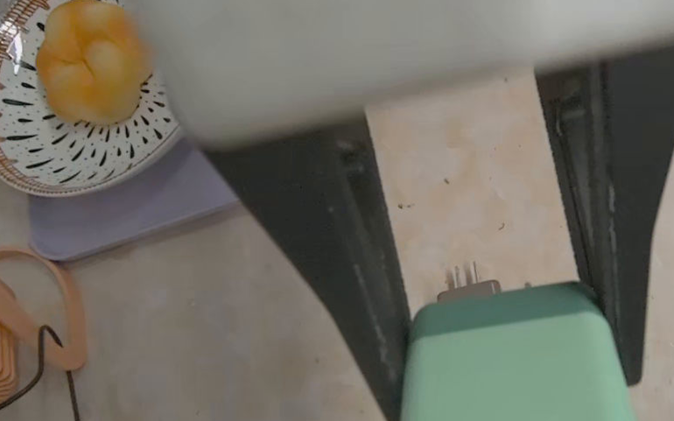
Can you tell if pixel column 329, row 193 is closer to the camera than pixel column 61, row 366? yep
60 millimeters — is pixel column 577, row 328 closer than that to the camera? nope
How far does the camera sit from pixel column 237, row 342 in mm? Digits only. 424
Quick one: how much further out is pixel column 192, row 202 than pixel column 364, row 249 in mm? Digits only. 361
How far is pixel column 619, row 377 from where the picture was taken in mm? Digits only. 92
Give the 3D distance separating pixel column 577, row 328 and pixel column 619, row 377. Report lengths in mm. Digits only. 11
Can you measure pixel column 364, row 249 to pixel column 61, row 366 in mm? Digits only. 395
How long would a straight line from pixel column 192, row 202 to pixel column 329, row 193 be in mm? Digits only. 382
